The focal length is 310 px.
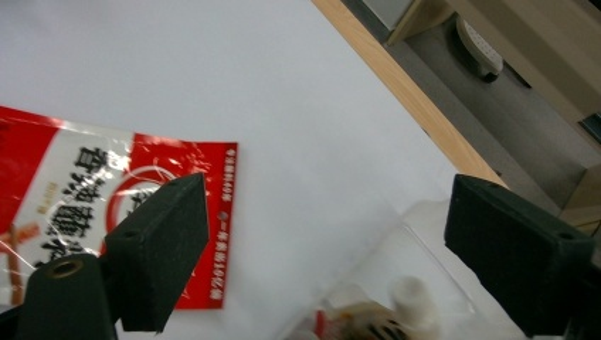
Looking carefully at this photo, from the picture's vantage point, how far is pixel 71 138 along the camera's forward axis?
271 millimetres

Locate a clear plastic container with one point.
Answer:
[386,312]

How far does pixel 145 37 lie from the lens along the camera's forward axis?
0.354m

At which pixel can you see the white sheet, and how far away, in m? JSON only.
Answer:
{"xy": [298, 99], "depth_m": 0.386}

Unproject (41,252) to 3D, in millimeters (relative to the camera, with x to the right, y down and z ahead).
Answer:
(-192, 62, 227)

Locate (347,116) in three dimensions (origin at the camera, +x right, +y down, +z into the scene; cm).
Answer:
(6.2, -6.9, 40.1)

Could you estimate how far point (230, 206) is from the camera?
0.285 metres

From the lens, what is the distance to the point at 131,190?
0.271 meters

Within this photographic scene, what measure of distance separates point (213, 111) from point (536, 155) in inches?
69.65

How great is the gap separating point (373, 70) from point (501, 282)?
459mm

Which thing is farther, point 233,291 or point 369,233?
point 369,233

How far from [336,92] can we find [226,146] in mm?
179

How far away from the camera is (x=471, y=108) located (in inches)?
60.76

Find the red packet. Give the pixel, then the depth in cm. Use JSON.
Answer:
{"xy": [85, 206], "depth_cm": 25.2}

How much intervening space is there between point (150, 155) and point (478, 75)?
187.0cm

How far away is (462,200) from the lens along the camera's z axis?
0.288 feet

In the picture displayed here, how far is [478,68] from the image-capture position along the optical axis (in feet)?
5.666

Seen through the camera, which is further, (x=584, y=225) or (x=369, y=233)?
(x=584, y=225)

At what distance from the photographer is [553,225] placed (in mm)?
66

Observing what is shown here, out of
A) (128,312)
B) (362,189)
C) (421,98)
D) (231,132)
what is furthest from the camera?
(421,98)
